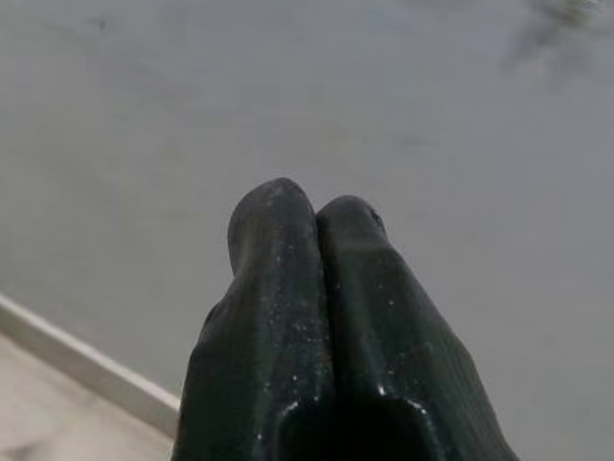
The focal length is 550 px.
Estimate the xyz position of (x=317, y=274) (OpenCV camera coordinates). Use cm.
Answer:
(0.1, 0.6, 7.2)

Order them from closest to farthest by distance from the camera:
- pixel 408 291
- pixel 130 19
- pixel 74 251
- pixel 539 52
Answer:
pixel 408 291
pixel 539 52
pixel 130 19
pixel 74 251

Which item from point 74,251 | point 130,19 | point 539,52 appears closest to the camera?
point 539,52

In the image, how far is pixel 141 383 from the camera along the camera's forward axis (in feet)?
3.061

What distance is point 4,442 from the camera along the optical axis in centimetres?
85.4

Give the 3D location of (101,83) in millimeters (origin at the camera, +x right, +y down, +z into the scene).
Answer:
(-289, -206, 754)

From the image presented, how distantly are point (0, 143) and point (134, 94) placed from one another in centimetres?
24.6

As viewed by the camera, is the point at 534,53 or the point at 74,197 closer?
the point at 534,53

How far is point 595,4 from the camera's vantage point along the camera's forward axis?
1.709ft

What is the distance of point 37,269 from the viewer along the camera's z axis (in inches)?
35.50

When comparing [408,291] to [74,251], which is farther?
[74,251]

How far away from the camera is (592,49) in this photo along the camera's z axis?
539 mm

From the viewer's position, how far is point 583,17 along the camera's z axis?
52.8 cm

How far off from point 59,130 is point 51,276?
0.259 meters

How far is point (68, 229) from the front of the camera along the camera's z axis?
843 mm

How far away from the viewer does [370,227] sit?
0.279 ft

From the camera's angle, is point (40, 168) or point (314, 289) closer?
point (314, 289)

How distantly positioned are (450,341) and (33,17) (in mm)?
851

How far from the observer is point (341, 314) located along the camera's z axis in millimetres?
67

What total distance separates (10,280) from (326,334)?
1018mm

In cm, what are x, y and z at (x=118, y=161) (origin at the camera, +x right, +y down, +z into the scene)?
(-27.2, -9.9, 78.0)

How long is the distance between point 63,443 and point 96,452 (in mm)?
54

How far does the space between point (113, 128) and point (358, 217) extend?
750mm
